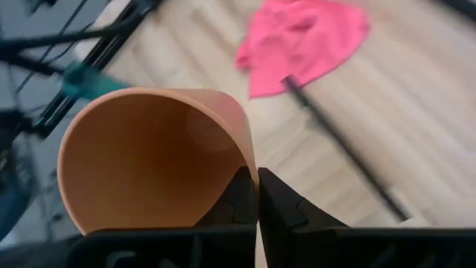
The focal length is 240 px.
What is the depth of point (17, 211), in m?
1.474
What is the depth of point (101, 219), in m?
0.112
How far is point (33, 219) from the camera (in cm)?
203.5
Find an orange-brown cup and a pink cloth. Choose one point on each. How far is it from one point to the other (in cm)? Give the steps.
Orange-brown cup: pixel (156, 149), depth ~ 16.6 cm
Pink cloth: pixel (308, 33), depth ~ 44.9 cm
Offset in the image plane ~ 27.7 cm
Depth offset = 44.9 - 16.6 = 28.3 cm
Distance = sqrt(offset in the image plane**2 + depth offset**2) = sqrt(27.7**2 + 28.3**2) = 39.6 cm
